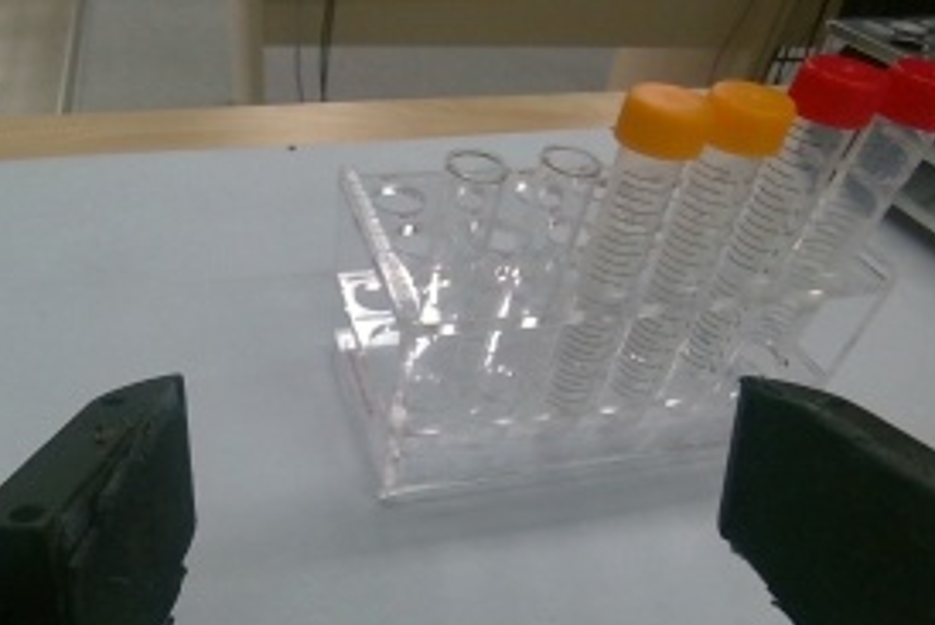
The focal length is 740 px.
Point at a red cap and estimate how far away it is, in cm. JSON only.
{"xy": [837, 90], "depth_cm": 17.6}
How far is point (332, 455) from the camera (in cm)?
24.7
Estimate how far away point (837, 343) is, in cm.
31.5
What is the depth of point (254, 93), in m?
1.57
